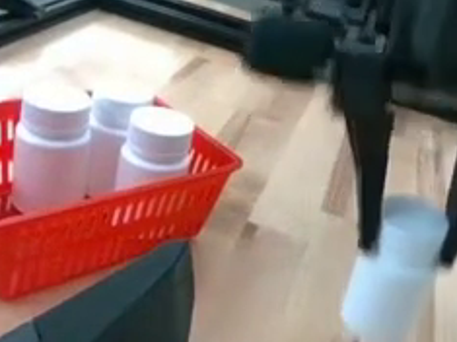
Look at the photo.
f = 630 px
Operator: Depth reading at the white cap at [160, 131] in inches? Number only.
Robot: 13.5
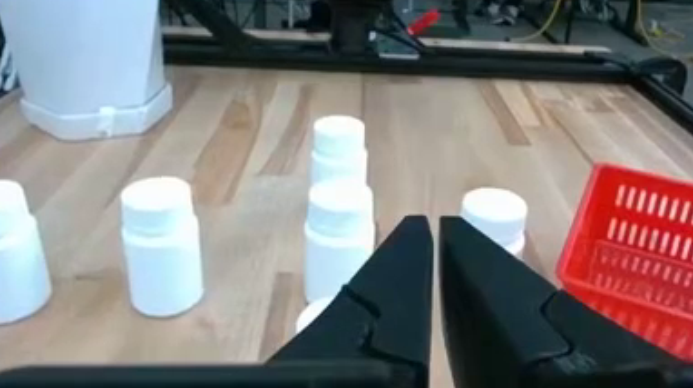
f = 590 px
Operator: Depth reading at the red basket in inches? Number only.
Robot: 15.6
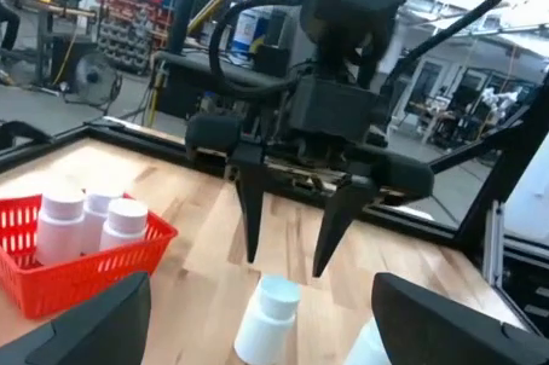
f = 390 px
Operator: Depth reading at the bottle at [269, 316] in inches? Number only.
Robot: 12.0
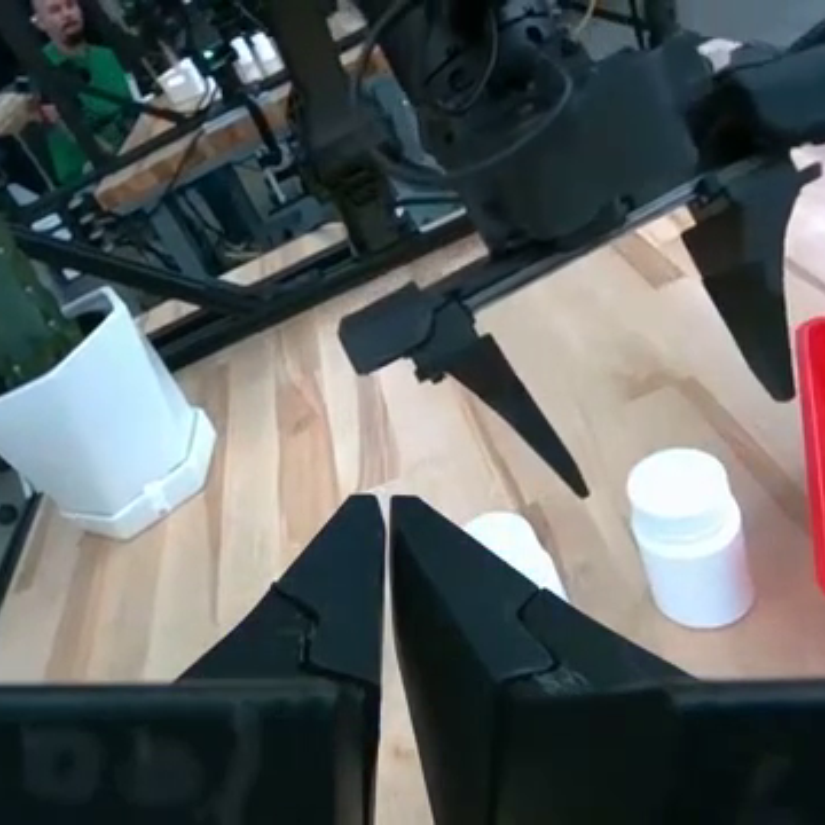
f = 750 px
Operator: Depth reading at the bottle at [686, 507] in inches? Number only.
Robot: 10.9
